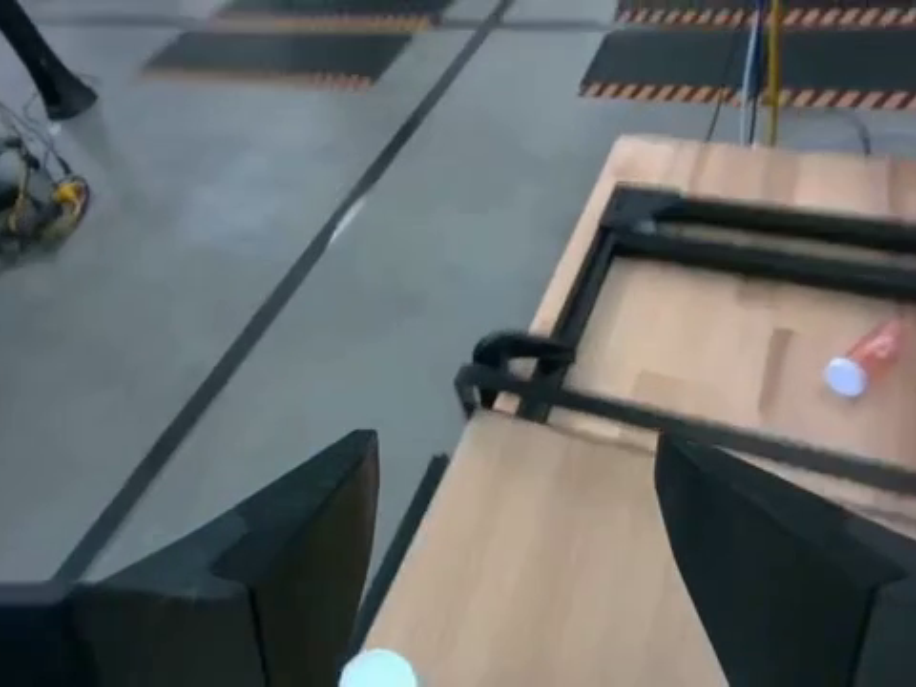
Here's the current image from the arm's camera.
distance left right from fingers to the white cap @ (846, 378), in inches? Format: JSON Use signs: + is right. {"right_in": 10.2}
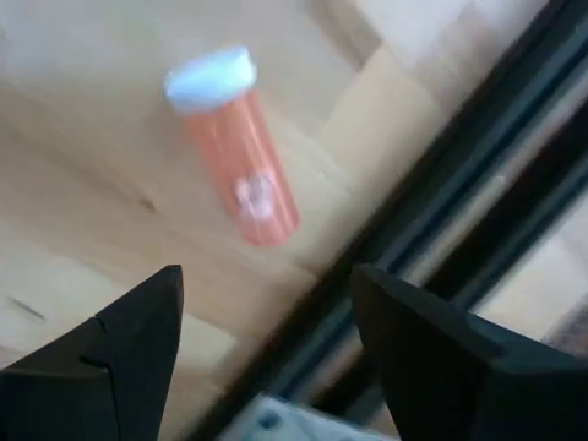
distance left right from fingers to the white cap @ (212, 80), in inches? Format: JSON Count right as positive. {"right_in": -0.7}
